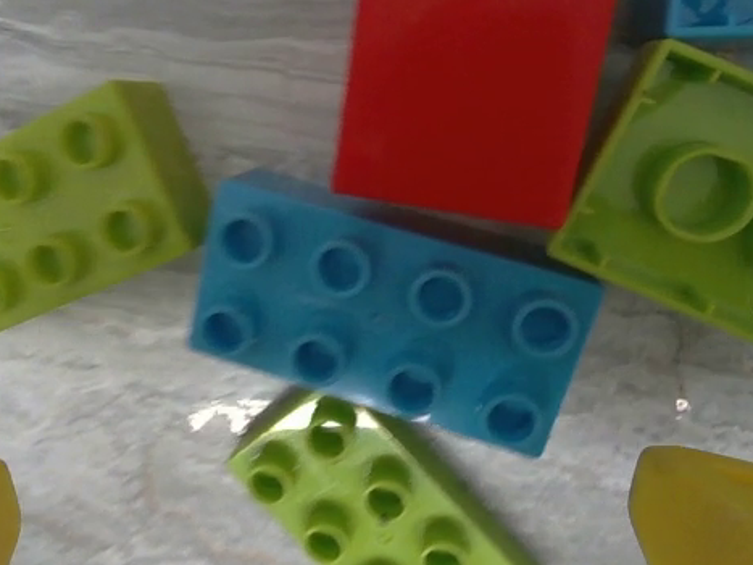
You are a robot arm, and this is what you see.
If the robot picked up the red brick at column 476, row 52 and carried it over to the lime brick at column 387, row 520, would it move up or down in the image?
Down
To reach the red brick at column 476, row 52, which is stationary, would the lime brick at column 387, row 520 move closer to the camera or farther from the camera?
Closer
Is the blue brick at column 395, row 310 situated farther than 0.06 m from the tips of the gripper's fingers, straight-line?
No
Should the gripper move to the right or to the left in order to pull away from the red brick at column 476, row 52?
Left
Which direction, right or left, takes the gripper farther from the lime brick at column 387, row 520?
Left
